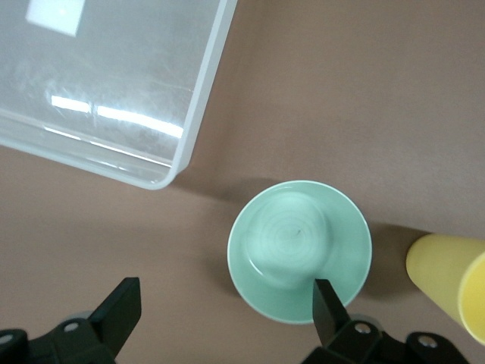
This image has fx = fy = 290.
What distance separates the small white square label at (59, 15) from the camera?
(A) 36 inches
(B) 10 inches
(C) 19 inches
B
Relative to where the hand is now, is the mint-green bowl at (300, 233) left or right?
(A) right
(B) left
A
What distance along the pointing axis separates the jaws from the mint-green bowl at (300, 233)?
(A) 9 inches
(B) 5 inches
B
The cup at (445, 265), left or right of the fingertips, and how much?
(A) right 7 inches
(B) left 7 inches
A
How far do I need to slide sideways to line up with the small white square label at (59, 15)?
(A) left 6 inches
(B) right 6 inches
A
Ignoring left-right and up-down, how far ahead of the fingers along the gripper's pointing direction is the cup at (445, 265)?
(A) 1 inch
(B) 6 inches
(C) 3 inches
C
